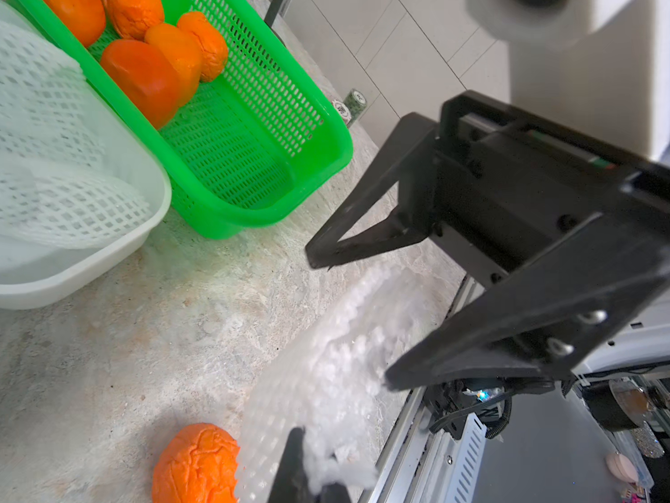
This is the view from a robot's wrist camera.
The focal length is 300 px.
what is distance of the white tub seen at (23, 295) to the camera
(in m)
0.161

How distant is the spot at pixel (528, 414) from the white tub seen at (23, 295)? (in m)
0.696

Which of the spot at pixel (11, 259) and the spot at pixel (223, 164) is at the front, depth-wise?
spot at pixel (11, 259)

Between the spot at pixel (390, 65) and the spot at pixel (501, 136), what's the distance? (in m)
0.644

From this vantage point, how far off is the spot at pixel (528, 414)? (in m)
0.554

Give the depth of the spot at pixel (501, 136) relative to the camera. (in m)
0.131

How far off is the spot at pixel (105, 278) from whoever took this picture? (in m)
0.243

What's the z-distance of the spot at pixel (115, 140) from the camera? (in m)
0.244

